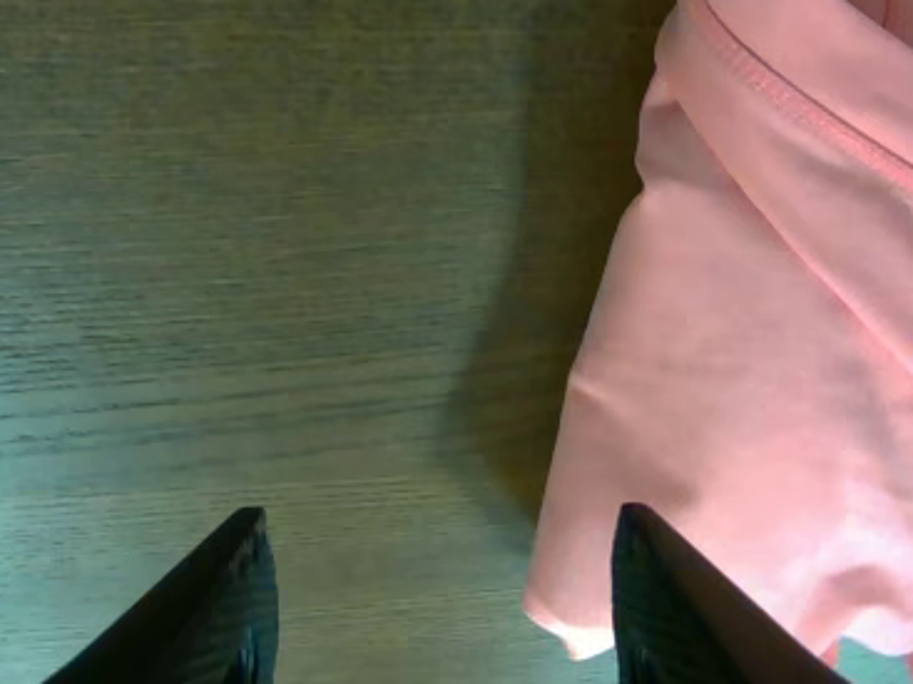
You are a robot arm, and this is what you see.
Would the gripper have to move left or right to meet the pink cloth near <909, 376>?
Right.
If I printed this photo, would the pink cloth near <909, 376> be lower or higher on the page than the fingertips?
Higher.
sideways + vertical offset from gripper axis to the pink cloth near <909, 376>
Right: 0.100 meters; down: 0.027 meters.
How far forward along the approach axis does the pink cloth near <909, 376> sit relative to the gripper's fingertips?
About 0.076 meters.
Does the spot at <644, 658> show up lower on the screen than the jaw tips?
Yes.
